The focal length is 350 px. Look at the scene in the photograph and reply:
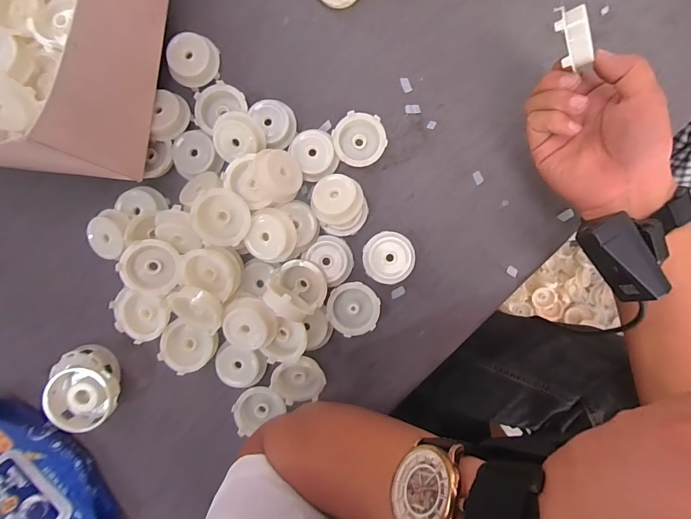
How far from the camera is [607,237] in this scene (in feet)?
0.840

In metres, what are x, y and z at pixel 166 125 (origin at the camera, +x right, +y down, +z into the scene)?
(-0.185, -0.138, 0.360)

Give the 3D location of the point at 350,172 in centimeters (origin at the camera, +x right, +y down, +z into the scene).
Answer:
(0.6, -9.3, 37.4)

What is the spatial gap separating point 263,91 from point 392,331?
293 millimetres

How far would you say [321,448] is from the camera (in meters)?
0.259

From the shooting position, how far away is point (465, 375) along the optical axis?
1.414 feet

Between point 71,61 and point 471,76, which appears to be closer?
point 71,61

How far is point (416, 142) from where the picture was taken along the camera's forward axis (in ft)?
1.235

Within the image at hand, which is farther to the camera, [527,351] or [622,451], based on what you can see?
[527,351]

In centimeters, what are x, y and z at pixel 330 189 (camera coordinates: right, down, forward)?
(-1.5, -7.0, 35.0)

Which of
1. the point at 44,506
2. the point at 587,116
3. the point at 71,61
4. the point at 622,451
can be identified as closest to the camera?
the point at 622,451

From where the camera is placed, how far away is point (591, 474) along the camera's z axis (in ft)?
0.448

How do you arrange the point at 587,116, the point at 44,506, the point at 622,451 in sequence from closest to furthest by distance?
1. the point at 622,451
2. the point at 587,116
3. the point at 44,506

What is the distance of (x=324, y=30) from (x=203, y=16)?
0.129m

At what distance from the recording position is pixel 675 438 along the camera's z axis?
0.417ft

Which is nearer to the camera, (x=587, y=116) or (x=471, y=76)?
(x=587, y=116)

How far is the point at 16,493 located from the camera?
35.0cm

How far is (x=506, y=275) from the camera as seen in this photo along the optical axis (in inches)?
14.72

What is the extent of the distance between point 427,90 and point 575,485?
0.359m

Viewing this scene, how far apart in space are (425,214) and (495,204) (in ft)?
0.245

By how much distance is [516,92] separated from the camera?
36.9cm

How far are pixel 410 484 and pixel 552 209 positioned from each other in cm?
31.6
